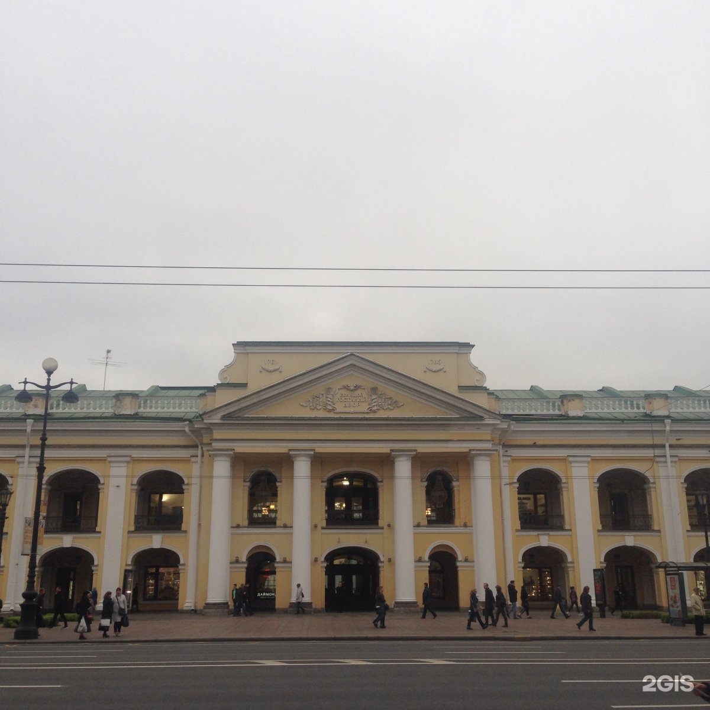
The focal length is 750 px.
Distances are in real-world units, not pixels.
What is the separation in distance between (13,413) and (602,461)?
3121 cm

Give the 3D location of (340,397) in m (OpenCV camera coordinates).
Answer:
(-0.73, 2.14, 37.88)

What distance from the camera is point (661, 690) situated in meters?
12.6

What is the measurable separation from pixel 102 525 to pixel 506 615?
2069 cm

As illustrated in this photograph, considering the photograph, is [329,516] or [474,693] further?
[329,516]

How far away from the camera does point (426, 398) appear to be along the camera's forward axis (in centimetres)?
3791

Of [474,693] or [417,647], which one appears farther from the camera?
[417,647]

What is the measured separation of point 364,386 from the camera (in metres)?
38.1

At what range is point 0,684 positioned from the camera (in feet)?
43.9

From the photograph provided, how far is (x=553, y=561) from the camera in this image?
40406mm

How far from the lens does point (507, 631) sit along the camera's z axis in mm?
26797

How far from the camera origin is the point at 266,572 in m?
38.2

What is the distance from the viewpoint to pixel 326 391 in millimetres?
37844

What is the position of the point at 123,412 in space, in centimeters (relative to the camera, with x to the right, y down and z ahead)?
(-1228, 303, 3969)

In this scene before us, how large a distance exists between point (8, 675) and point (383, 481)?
25.0m

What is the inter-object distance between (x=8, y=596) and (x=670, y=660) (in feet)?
103

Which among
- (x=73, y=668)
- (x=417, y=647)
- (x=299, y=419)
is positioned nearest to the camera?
(x=73, y=668)

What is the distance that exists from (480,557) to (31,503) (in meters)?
22.7

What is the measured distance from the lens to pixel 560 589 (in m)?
36.5

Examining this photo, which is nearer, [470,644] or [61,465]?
[470,644]

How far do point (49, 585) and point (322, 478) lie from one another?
1562 centimetres

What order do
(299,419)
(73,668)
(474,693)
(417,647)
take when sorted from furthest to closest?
1. (299,419)
2. (417,647)
3. (73,668)
4. (474,693)

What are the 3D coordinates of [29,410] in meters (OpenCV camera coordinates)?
(-17.07, 2.93, 39.22)
